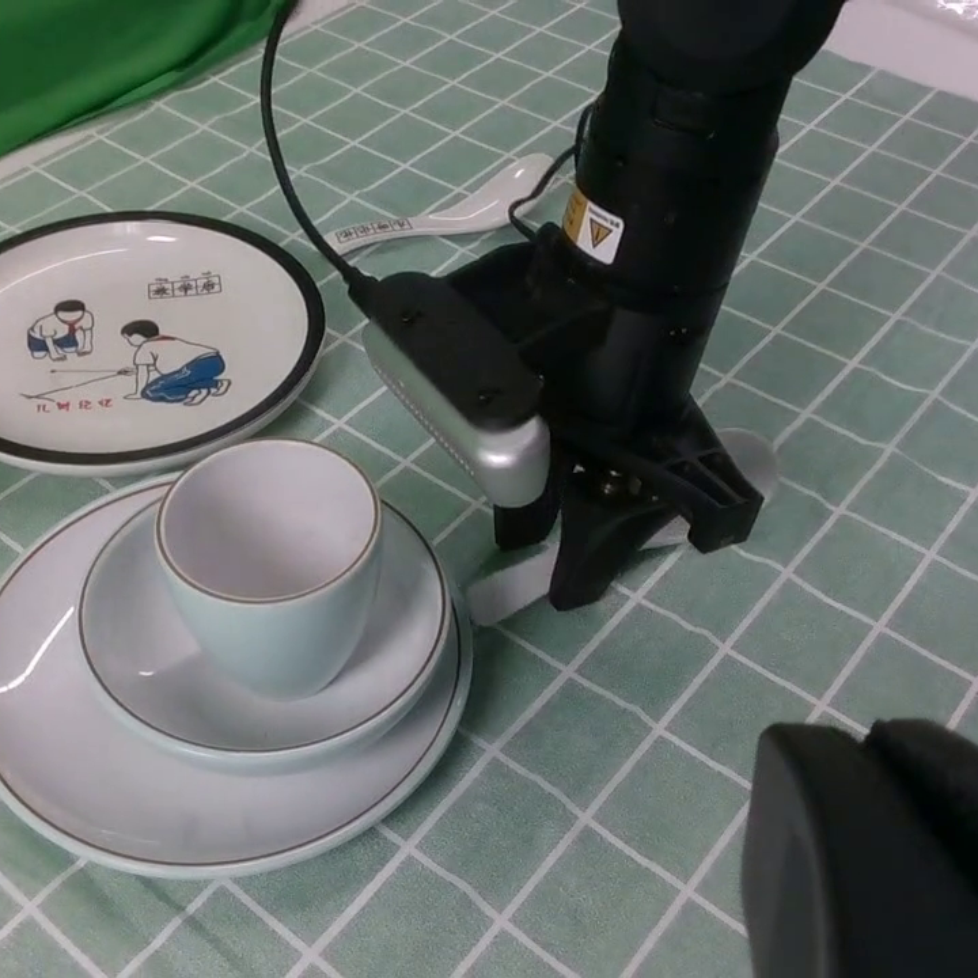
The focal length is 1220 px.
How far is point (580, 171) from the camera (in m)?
0.38
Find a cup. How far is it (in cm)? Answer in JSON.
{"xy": [270, 511], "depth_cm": 41.7}
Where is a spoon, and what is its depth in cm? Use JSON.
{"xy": [476, 215], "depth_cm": 66.2}
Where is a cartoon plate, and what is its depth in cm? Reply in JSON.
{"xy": [114, 344], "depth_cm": 58.7}
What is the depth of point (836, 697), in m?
0.46
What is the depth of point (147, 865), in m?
0.38
